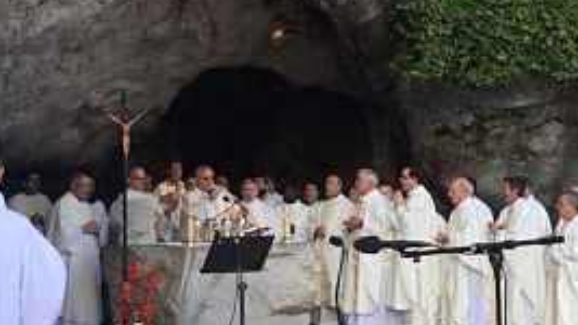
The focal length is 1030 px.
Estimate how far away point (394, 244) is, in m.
4.891
